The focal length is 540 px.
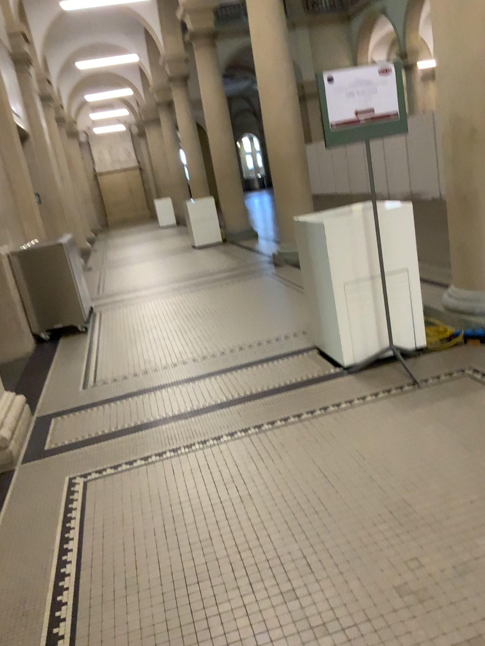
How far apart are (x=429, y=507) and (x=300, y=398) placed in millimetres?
1245

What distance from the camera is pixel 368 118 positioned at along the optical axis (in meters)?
3.06

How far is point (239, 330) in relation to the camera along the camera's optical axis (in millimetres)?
4770

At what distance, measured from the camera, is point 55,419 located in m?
3.61

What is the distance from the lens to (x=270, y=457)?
268 cm

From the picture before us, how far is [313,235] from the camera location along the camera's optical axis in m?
3.45

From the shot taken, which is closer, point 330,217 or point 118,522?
point 118,522

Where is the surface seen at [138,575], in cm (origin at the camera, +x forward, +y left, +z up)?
(203, 39, -96)

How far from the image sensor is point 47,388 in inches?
165

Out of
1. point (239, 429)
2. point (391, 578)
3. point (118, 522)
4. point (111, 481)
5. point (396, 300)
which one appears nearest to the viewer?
point (391, 578)

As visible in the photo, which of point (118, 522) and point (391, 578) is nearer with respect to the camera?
point (391, 578)

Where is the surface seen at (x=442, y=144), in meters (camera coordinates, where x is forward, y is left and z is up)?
(3.74, -1.38, 1.23)

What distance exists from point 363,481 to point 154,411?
1.60 metres

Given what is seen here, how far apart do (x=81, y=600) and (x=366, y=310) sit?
237cm

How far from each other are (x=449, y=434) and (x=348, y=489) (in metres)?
0.63

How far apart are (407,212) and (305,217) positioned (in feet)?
2.18

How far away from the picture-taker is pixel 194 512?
2.36m

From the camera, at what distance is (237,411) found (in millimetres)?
3268

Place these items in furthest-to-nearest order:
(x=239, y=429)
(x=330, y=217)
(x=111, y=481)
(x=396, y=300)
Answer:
1. (x=396, y=300)
2. (x=330, y=217)
3. (x=239, y=429)
4. (x=111, y=481)

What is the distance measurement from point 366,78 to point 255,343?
2150mm

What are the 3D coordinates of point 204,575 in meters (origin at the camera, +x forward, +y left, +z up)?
(1.97, 0.14, -0.93)

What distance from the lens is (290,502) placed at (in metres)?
2.30

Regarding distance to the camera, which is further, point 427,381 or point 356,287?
point 356,287
